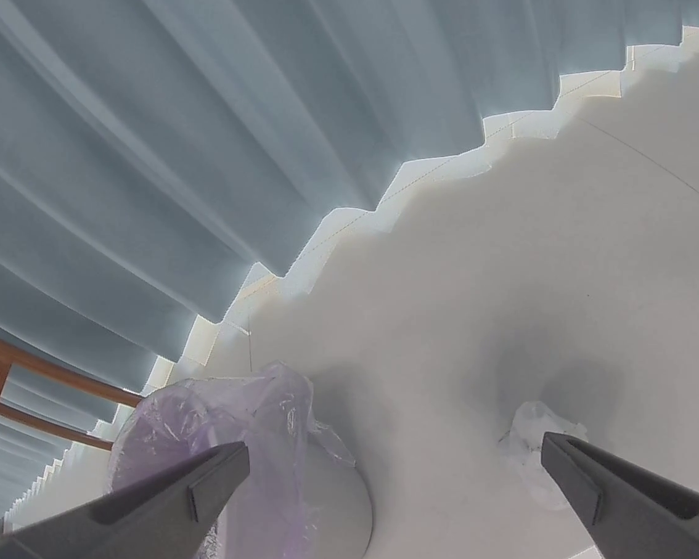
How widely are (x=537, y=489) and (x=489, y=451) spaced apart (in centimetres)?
7.7

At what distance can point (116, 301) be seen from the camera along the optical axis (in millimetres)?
618

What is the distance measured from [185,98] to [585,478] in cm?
59.4

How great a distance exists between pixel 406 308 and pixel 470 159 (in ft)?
1.10

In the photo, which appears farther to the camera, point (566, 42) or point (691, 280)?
point (566, 42)

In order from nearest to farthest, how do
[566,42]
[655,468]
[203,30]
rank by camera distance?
1. [655,468]
2. [203,30]
3. [566,42]

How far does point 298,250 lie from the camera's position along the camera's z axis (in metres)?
0.65

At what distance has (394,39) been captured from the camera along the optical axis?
0.42m

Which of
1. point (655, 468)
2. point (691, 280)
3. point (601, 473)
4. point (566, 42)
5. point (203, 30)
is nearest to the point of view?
point (601, 473)

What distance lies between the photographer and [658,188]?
329mm

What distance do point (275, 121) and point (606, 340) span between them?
578 millimetres

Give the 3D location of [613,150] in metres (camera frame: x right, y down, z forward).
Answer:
(0.436, -0.226, 0.405)

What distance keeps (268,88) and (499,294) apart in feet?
1.49

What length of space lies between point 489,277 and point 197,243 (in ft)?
1.80

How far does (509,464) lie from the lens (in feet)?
0.87

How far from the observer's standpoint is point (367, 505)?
339 mm

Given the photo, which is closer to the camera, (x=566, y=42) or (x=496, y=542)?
(x=496, y=542)

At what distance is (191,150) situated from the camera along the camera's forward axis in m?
0.46

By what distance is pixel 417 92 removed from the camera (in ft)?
1.59

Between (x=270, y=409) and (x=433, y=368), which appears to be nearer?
(x=270, y=409)

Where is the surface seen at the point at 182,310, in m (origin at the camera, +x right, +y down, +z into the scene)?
(-0.401, 0.070, 0.731)

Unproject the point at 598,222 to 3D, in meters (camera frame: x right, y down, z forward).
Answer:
(0.350, -0.085, 0.366)

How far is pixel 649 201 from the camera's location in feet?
1.08
